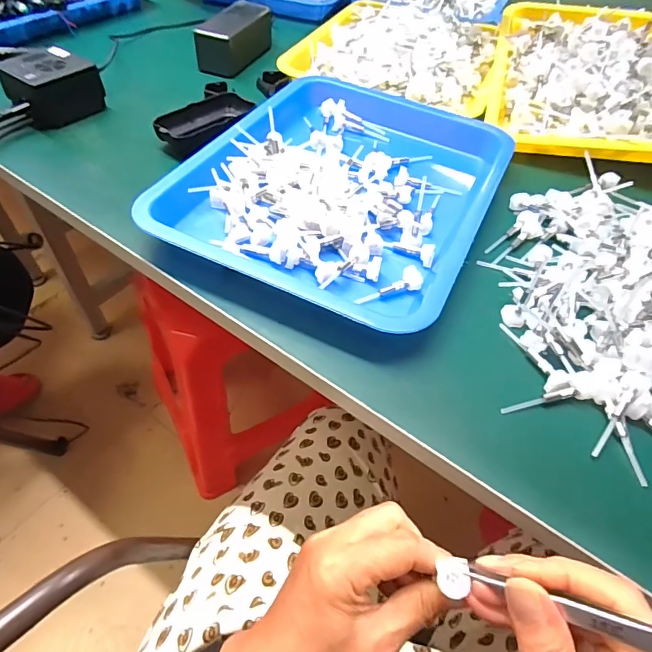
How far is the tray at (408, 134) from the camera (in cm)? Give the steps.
Edge pixels: (139, 194), (436, 319)
Real size: about 30.9 cm
Size in the image = sqrt((436 - 139)^2 + (319 - 194)^2) = 322 px
Focal length: about 460 px
Distance = focal length * real size / size in the image = 460 * 30.9 / 322 = 44.1 cm
